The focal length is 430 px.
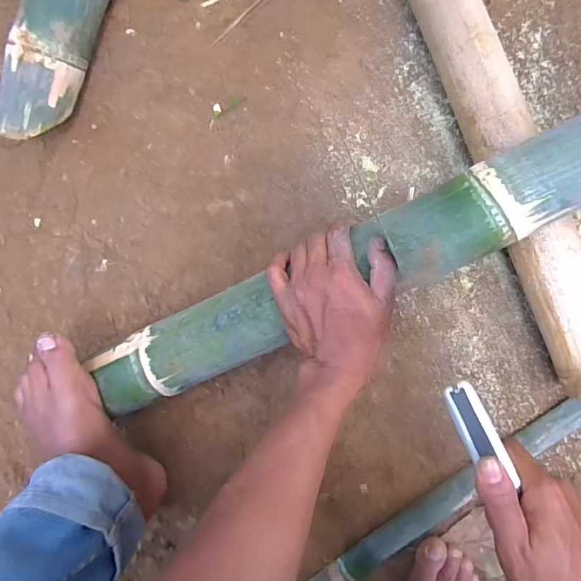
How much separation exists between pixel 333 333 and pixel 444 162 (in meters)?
0.251

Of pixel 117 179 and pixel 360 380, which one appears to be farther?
pixel 117 179

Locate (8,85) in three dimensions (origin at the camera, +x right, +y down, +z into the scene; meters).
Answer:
(-0.312, -0.235, 0.520)

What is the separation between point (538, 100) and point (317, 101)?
0.834 feet

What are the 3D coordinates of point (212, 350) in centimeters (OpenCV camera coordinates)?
(-7.0, 5.6, 43.7)

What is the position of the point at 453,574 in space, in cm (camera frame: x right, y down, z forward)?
(18.1, 30.6, 47.7)

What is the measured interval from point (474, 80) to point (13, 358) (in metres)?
0.621

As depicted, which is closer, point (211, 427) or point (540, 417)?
point (540, 417)

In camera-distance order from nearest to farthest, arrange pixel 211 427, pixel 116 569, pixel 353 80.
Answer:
1. pixel 116 569
2. pixel 353 80
3. pixel 211 427

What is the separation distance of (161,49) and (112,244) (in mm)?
249

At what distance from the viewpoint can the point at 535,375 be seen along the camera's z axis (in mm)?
460

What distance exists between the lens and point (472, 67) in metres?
0.395

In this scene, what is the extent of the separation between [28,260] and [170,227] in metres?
0.187

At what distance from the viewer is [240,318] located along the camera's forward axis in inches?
16.61

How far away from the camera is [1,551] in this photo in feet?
1.171

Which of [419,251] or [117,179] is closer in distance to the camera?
[419,251]

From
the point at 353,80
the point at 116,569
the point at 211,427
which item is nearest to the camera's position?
the point at 116,569

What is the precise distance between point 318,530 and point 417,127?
1.586 ft

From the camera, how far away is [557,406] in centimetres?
45.1

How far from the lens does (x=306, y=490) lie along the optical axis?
1.008ft

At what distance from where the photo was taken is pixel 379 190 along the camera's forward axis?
48.3 cm

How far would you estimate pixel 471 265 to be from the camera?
0.470m

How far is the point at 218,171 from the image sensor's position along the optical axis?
54.0 cm
